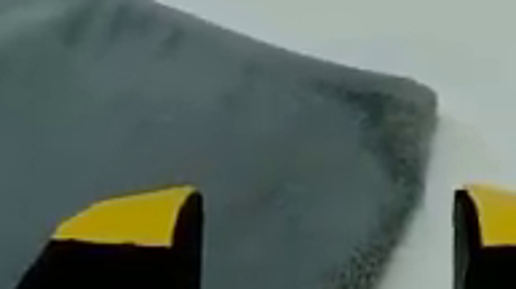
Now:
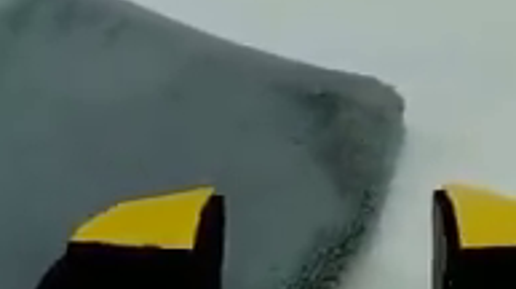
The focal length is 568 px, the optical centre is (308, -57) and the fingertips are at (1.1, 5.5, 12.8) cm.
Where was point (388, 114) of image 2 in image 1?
[423, 110]
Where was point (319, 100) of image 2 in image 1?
[365, 100]
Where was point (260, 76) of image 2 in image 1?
[307, 79]
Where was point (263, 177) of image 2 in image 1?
[319, 173]
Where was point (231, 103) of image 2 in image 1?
[284, 107]
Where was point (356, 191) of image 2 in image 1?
[400, 184]
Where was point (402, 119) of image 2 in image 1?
[435, 114]
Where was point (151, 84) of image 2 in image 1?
[213, 93]
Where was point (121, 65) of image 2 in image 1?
[181, 74]
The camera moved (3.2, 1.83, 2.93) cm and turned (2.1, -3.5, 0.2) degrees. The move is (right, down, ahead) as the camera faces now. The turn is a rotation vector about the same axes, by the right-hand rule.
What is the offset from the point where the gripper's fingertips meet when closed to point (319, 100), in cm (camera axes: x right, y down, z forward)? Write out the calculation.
Same point in image 1: (365, 100)
Lens distortion: small
With the camera's turn undone = (365, 100) rotated by (-2.1, 3.5, -0.2) degrees = (402, 124)
Disparity in x = 402 - 319 = 83 px
Pixels from centre = 402 - 308 = 94 px
Depth = (focal length * move right - pixels from centre * move ahead) / disparity = (568 * 3.2 - 94 * 2.93) / 83 = (1817.6 - 275.42) / 83 = 1542.18 / 83 = 18.6 cm
Right of the camera: about 0.4 cm
Down from the camera: about 5.3 cm
From the fingertips = (right, down, depth) - fingertips = (0.4, 5.3, 18.6) - (1.1, 5.5, 12.8) = (-0.7, -0.2, 5.8) cm
Between the fingers? no
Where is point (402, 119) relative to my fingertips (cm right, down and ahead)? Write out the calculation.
Same point in image 1: (435, 114)
Lens distortion: significant, but it mostly cancels in the depth
With the camera's turn undone = (435, 114) rotated by (-2.1, 3.5, -0.2) degrees = (474, 139)
Disparity in x = 474 - 402 = 72 px
Pixels from centre = 474 - 308 = 166 px
Depth = (focal length * move right - pixels from centre * move ahead) / disparity = (568 * 3.2 - 166 * 2.93) / 72 = (1817.6 - 486.38) / 72 = 1331.22 / 72 = 18.5 cm
Right of the camera: about 3.2 cm
Down from the camera: about 6.0 cm
From the fingertips = (right, down, depth) - fingertips = (3.2, 6.0, 18.5) - (1.1, 5.5, 12.8) = (2.1, 0.5, 5.7) cm
Between the fingers? no
